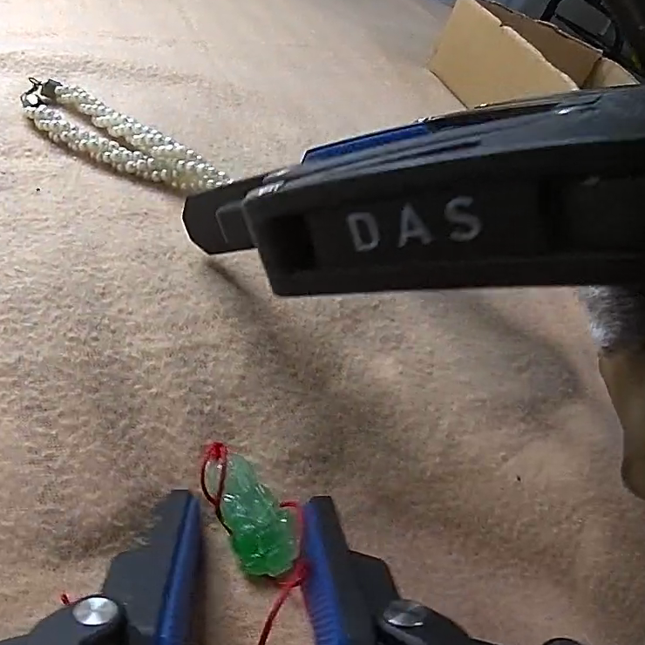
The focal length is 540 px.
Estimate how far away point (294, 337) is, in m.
0.150
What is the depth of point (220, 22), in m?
0.267
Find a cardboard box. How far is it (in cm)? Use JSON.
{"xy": [493, 55], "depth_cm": 24.2}
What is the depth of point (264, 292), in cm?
15.7
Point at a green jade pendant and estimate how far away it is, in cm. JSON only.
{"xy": [261, 526], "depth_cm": 11.3}
